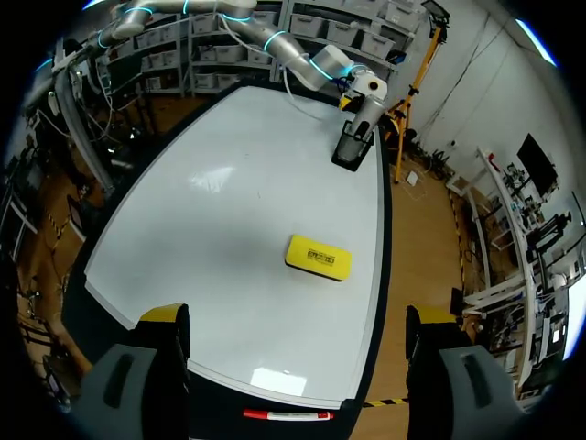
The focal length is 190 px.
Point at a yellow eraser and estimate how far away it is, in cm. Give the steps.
Position in the image: (320, 258)
Endpoints: (288, 248), (349, 268)
Apparent size = sqrt((349 - 288)^2 + (268 - 248)^2) = 64 px
True size: about 10.6 cm
Distance from the camera = focal length * true size / apparent size = 190 * 10.6 / 64 = 31.5 cm
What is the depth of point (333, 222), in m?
0.38
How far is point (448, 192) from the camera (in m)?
1.90
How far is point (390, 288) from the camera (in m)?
1.17
